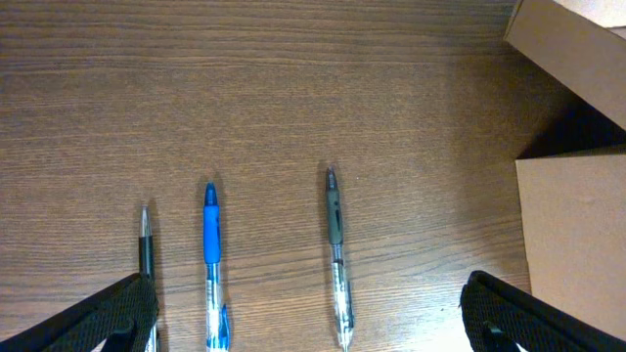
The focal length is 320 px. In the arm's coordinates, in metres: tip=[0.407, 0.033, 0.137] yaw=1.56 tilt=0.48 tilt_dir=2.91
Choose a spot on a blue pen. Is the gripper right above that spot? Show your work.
Blue pen: pixel (212, 258)
Spot straight below the gripper: (290, 222)
Gap right in the picture ≈ -0.056 m
Gap up in the picture ≈ -0.025 m
Picture right, in the arm's axes = (cos(yaw), sin(yaw)) = (cos(1.56), sin(1.56)) = (0.011, 1.000)
Picture up, in the arm's axes = (-sin(yaw), cos(yaw)) = (-1.000, 0.011)
Move = gap right × picture right + gap up × picture up = -0.056 × (0.011, 1.000) + (-0.025) × (-1.000, 0.011) = (0.024, -0.056) m
New position = tip + move = (0.407, 0.033) + (0.024, -0.056) = (0.431, -0.023) m
Distance to move = √(0.024² + (-0.056)²) = 0.061 m
Lined up (within 0.02 m)? 0.061 ≥ 0.02, so no
